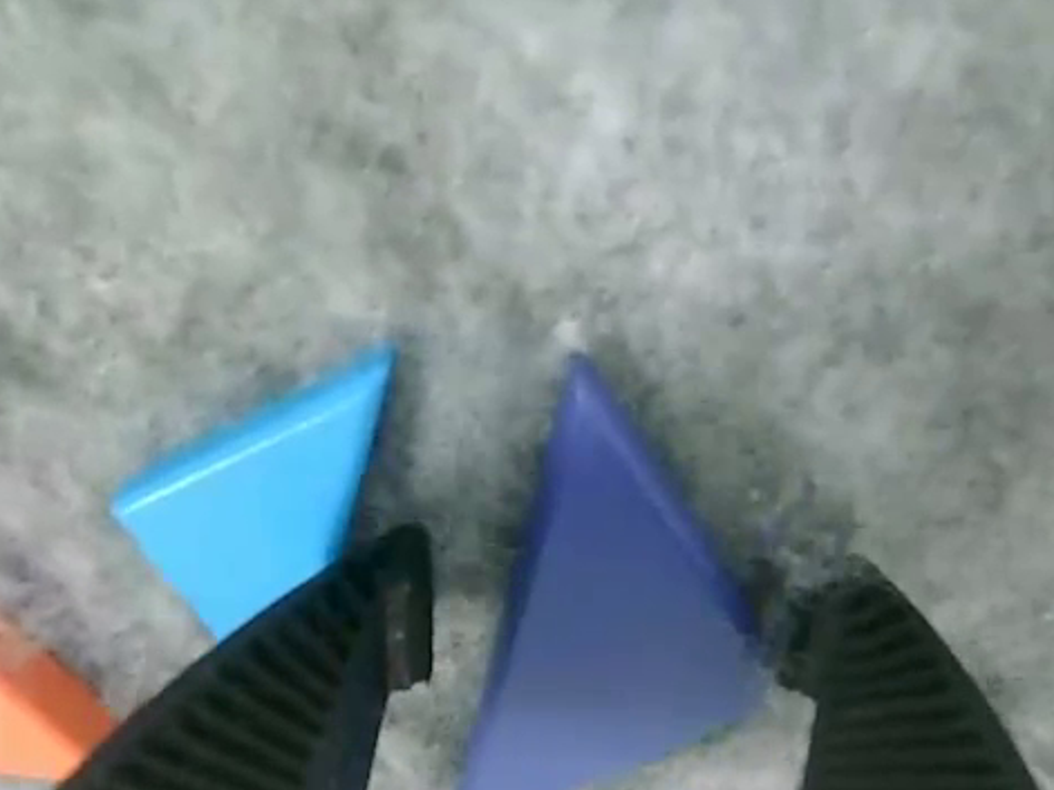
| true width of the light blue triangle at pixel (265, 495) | 1.8 centimeters. |
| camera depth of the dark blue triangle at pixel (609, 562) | 11.0 centimeters. |
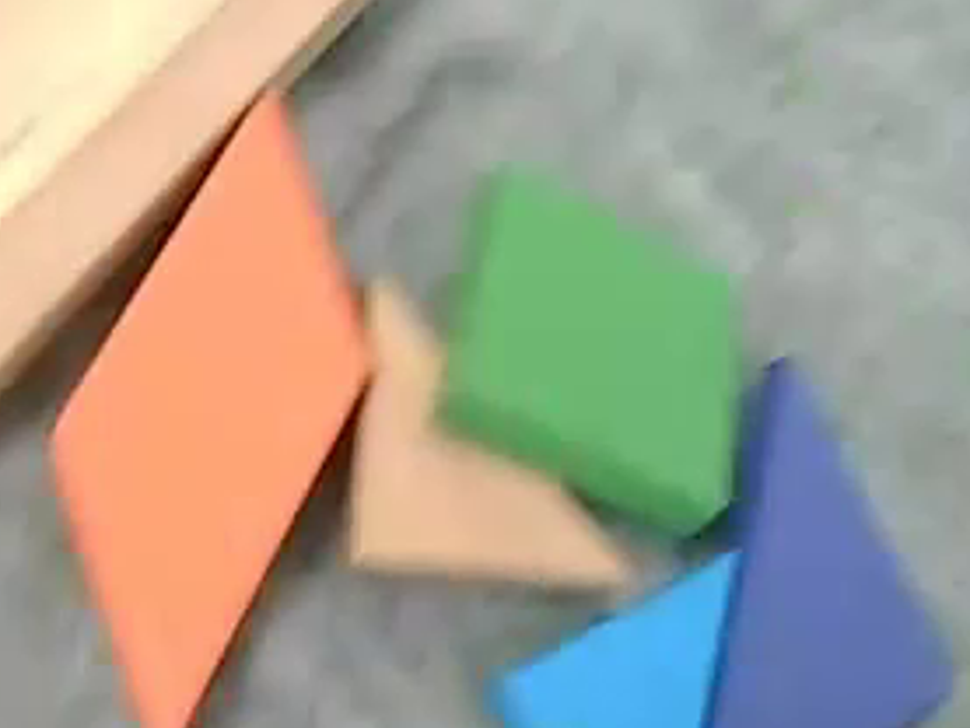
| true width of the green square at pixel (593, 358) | 3.8 centimeters. |
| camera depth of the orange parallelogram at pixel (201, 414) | 16.5 centimeters. |
